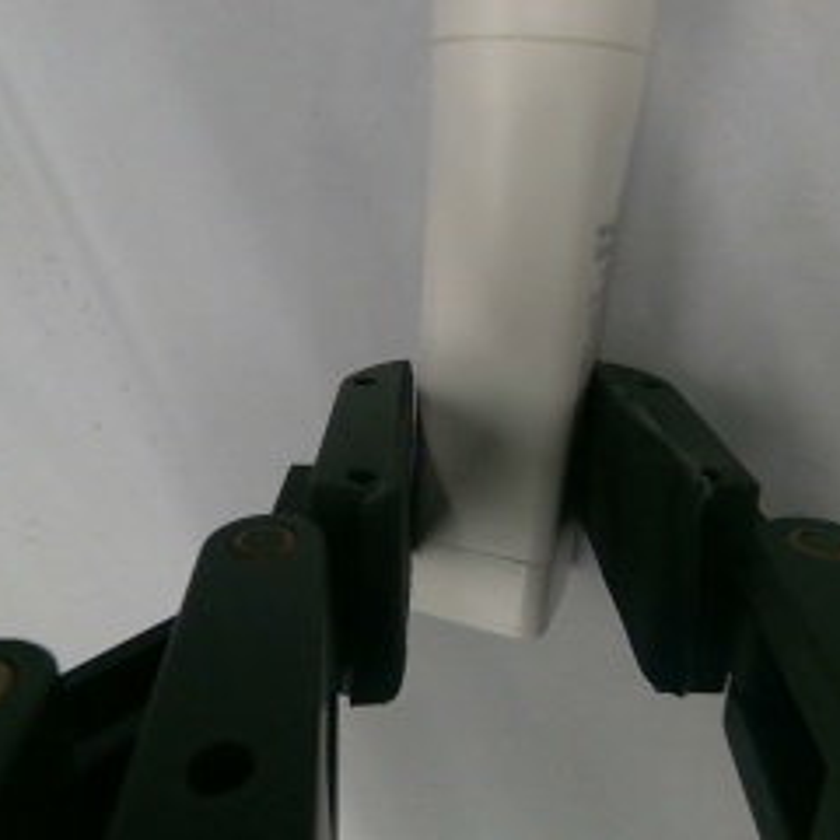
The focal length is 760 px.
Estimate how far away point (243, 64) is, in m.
0.115
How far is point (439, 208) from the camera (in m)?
0.084
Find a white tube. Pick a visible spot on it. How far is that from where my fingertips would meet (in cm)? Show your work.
Where the fingertips would meet: pixel (516, 470), depth: about 11.4 cm
White tube: pixel (540, 61), depth: about 7.4 cm
Ahead = object depth - fingertip depth = 7.4 - 11.4 = -4.0 cm
Right of the fingertips: about -0.1 cm
Down from the fingertips: about -4.3 cm
Distance = sqrt(ahead^2 + right^2 + down^2) = sqrt((-4.0)^2 + (-0.1)^2 + (-4.3)^2) = 5.9 cm
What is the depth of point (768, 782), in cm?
6.3
